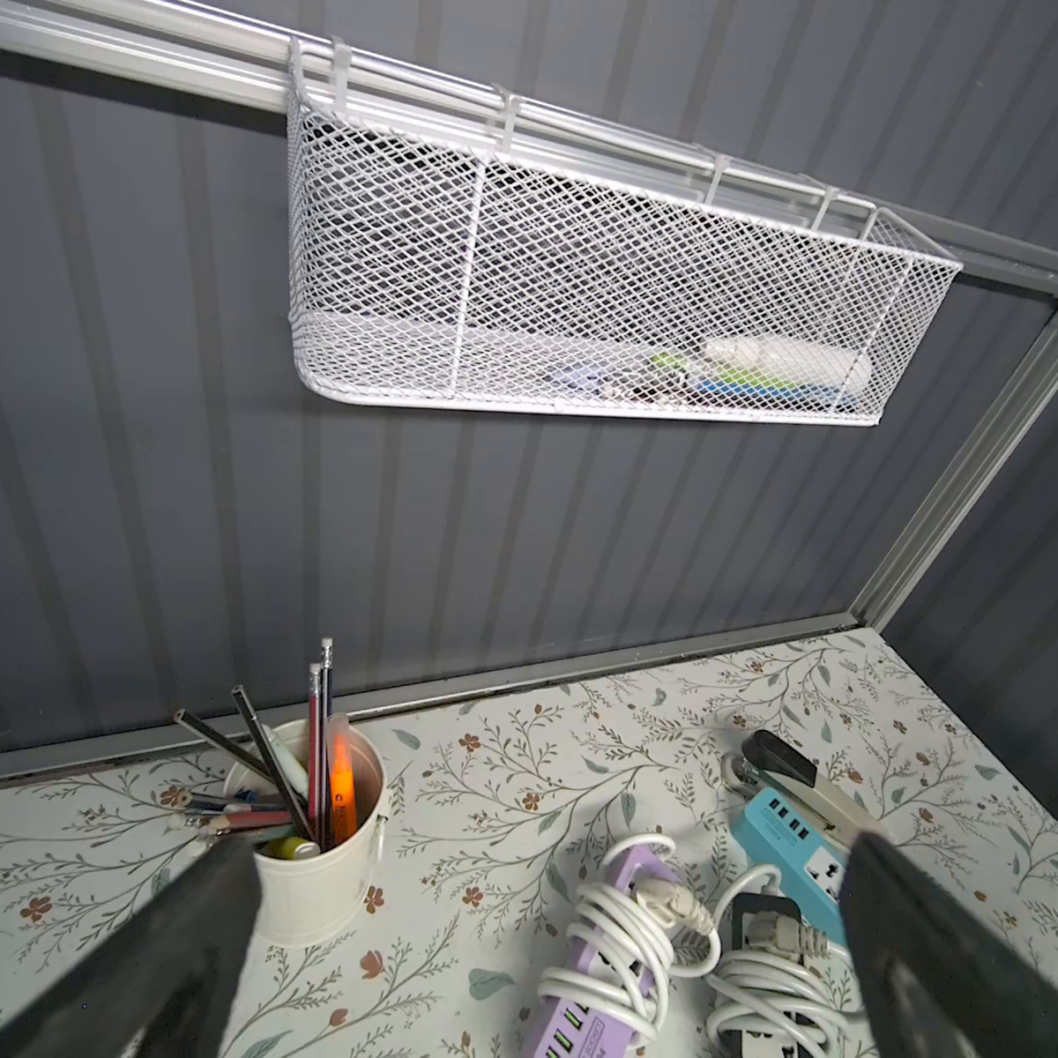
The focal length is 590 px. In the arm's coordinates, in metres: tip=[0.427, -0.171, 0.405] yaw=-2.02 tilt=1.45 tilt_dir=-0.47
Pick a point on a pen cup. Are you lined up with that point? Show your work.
Pen cup: pixel (314, 890)
Spot straight below the gripper: below the picture
Gap right in the picture ≈ -0.080 m
Gap up in the picture ≈ 0.134 m
Picture right, in the arm's axes = (cos(yaw), sin(yaw)) = (cos(-2.02), sin(-2.02)) = (-0.434, -0.901)
Picture up, in the arm's axes = (-sin(yaw), cos(yaw)) = (0.901, -0.434)
Move = gap right * picture right + gap up * picture up = -0.080 * (-0.434, -0.901) + 0.134 * (0.901, -0.434) = (0.155, 0.014) m
Goal = tip + move = (0.427, -0.171) + (0.155, 0.014) = (0.582, -0.157) m
Distance to move = sqrt(0.155^2 + 0.014^2) = 0.156 m
Lined up (within 0.02 m)? 0.156 >= 0.02, so no
